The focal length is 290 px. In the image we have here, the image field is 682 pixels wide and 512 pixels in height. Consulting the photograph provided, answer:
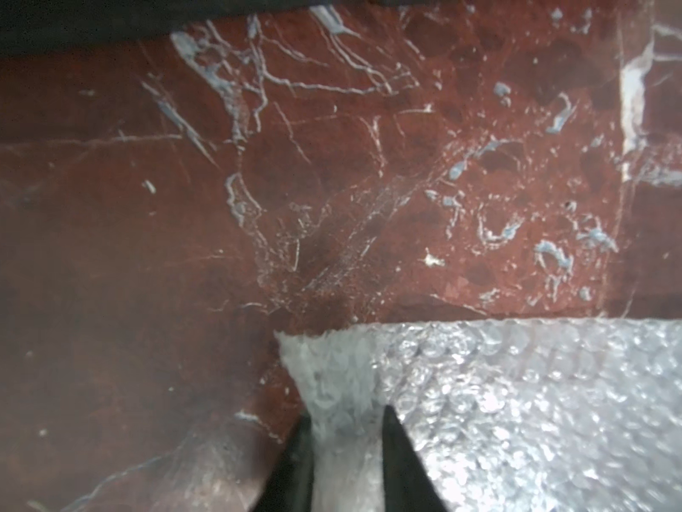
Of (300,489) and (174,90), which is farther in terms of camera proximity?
(174,90)

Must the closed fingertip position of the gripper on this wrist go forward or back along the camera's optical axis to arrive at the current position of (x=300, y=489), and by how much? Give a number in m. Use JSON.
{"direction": "back", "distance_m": 0.030}

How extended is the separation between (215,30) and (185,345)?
10.2 centimetres

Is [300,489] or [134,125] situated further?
[134,125]

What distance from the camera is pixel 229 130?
3.94 inches

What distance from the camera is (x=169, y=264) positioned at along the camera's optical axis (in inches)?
3.84

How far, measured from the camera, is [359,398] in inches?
3.87

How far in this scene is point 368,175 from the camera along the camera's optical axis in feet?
0.340

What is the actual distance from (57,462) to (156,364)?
4.1 centimetres

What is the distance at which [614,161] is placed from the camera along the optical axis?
112mm

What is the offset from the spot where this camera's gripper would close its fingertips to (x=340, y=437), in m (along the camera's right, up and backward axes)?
(-0.002, -0.007, -0.002)

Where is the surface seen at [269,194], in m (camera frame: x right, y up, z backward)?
(-0.025, 0.020, -0.101)

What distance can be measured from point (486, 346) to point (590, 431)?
0.049 metres

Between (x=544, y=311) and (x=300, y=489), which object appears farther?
(x=544, y=311)

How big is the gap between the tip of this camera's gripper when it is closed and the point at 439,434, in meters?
0.033

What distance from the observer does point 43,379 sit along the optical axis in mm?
94

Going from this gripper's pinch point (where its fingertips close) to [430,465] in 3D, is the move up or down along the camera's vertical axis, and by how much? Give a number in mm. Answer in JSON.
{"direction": "down", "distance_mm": 18}

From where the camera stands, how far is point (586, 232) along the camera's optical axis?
110 mm

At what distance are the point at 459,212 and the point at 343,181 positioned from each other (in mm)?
44

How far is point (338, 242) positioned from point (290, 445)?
0.059 meters

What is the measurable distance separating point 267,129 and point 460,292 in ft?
0.292

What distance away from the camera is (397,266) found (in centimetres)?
10.4

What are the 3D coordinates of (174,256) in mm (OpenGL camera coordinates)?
(-56, 0, -98)

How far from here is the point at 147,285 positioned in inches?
3.81

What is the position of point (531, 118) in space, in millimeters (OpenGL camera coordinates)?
(74, 50, -109)
